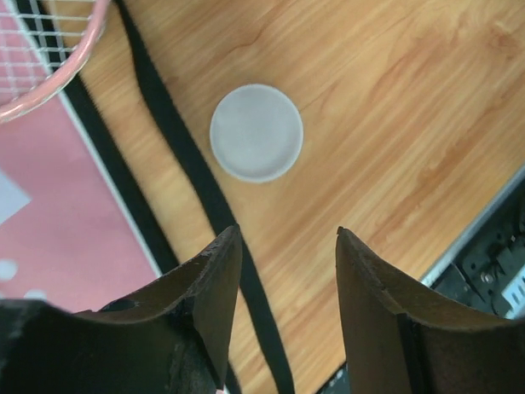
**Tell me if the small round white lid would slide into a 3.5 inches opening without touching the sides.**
yes

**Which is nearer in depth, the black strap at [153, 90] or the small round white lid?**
the black strap

